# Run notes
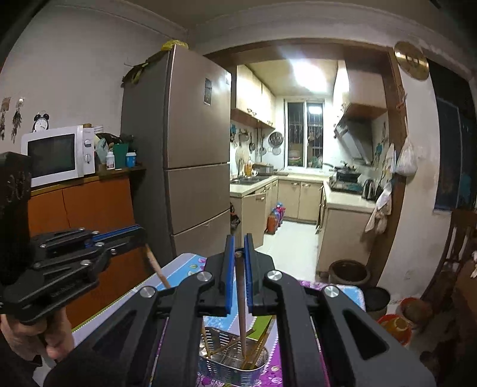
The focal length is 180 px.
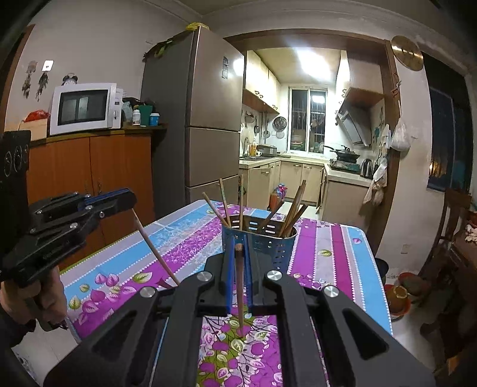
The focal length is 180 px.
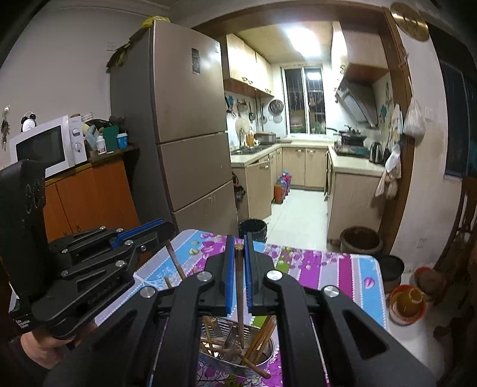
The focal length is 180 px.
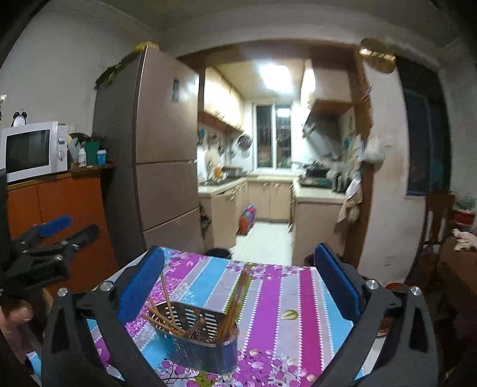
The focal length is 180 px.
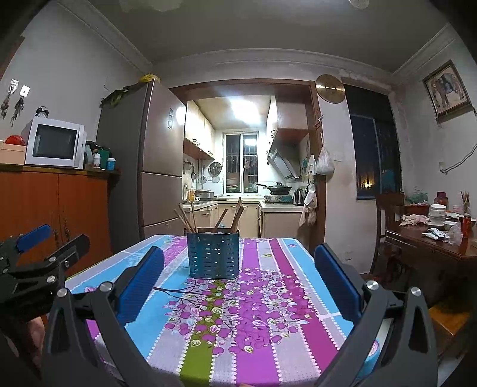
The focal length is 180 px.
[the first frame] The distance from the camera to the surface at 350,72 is 1.1 m.
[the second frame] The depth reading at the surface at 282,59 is 2.1 m.
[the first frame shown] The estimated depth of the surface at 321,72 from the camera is 1.8 m.
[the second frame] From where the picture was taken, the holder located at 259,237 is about 0.3 m away.
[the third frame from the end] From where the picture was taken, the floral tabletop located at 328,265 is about 0.5 m away.
